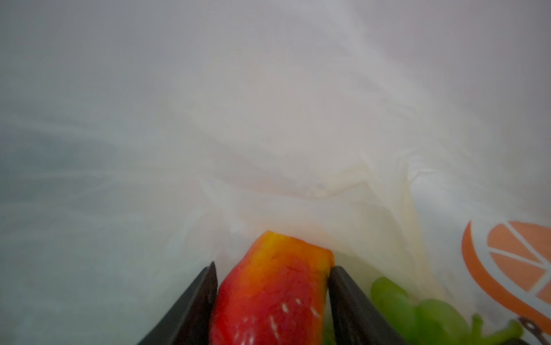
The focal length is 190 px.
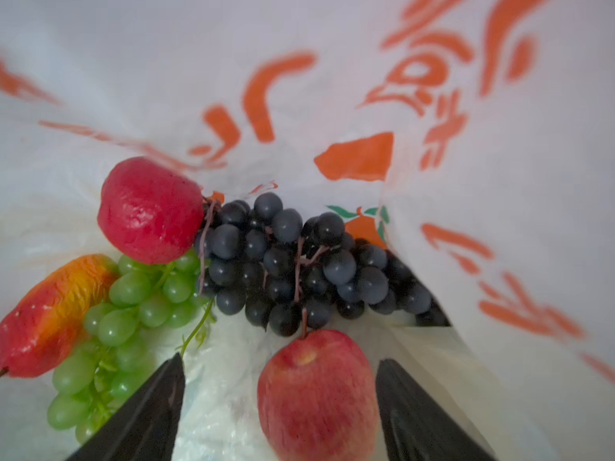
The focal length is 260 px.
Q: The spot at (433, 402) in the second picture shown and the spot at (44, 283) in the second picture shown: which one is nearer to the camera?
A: spot at (433, 402) in the second picture shown
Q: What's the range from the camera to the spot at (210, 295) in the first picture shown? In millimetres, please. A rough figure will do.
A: 86
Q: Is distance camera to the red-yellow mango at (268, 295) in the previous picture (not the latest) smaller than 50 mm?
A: no
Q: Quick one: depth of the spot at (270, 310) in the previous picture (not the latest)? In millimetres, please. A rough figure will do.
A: 70
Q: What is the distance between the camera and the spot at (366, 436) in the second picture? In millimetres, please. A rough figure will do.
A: 120
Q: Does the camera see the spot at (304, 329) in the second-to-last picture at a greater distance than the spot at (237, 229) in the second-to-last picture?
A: no
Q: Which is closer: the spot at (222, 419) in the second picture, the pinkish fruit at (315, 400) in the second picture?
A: pinkish fruit at (315, 400) in the second picture
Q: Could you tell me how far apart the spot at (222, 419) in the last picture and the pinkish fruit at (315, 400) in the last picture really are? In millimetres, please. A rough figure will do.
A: 72
